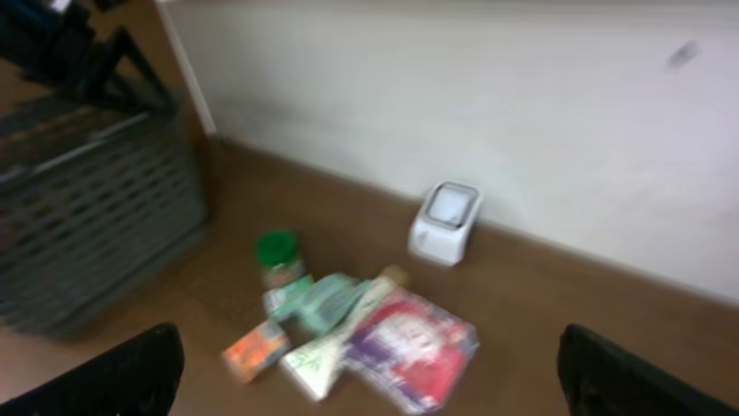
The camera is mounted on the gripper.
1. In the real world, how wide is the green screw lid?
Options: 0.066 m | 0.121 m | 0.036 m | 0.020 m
0.066 m
